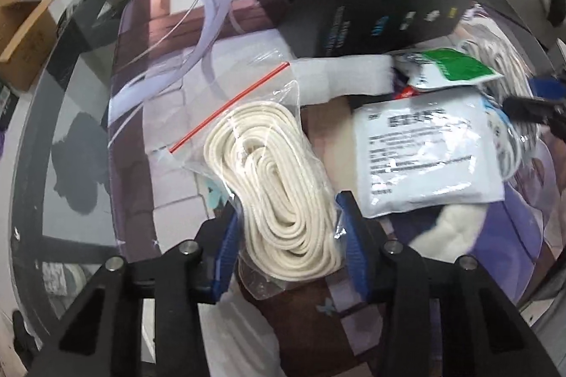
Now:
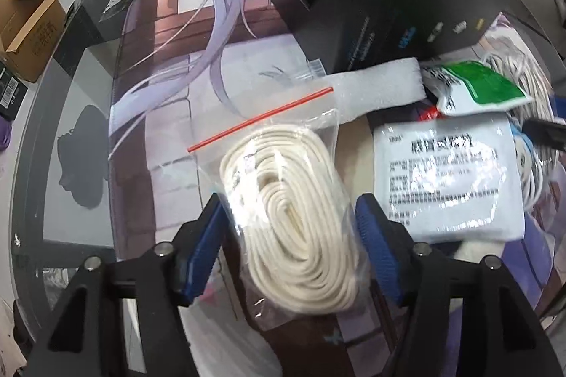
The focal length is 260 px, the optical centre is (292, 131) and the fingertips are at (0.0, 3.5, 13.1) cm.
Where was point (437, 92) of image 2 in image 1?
[410, 73]
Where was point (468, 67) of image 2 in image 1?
[442, 52]
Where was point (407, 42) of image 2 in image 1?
[380, 30]
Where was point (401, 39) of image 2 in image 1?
[374, 28]
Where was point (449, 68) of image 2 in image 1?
[423, 53]
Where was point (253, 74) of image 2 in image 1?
[241, 65]
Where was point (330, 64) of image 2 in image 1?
[310, 52]
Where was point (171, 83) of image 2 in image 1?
[166, 76]
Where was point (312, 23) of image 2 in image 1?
[293, 16]
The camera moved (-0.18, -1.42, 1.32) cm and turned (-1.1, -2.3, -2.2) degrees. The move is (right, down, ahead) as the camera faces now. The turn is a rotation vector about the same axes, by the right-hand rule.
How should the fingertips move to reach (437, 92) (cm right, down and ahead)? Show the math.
Match in image 1: (410, 73)
Lens distortion: noticeable, but triangulation still works here
Corrected for the turn = (410, 73) rotated by (1.1, 2.3, 2.2) degrees = (426, 71)
Disparity in y = 71 - 92 = -21 px
Pixels from centre = 71 - 131 = -60 px
Depth = (focal length * move down - pixels from centre * move ahead) / disparity = (260 * (-1.42) - (-60) * 1.32) / (-21) = (-369.2 - (-79.2)) / (-21) = -290 / (-21) = 13.8 cm
Right of the camera ≈ 8.8 cm
Down from the camera ≈ -2.3 cm
From the fingertips = (right, down, depth) - fingertips = (8.8, -2.3, 13.8) - (0.0, 3.5, 13.1) = (8.8, -5.8, 0.7) cm
Would the fingertips close on that exact spot? no
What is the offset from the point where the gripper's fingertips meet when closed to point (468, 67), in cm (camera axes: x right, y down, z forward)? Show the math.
Match in image 1: (442, 52)
Lens distortion: too large to triangulate
Estimated depth ≈ 14.2 cm
Right of the camera ≈ 11.8 cm
Down from the camera ≈ -4.3 cm
From the fingertips = (right, down, depth) - fingertips = (11.8, -4.3, 14.2) - (0.0, 3.5, 13.1) = (11.8, -7.8, 1.1) cm
Would the fingertips close on that exact spot? no
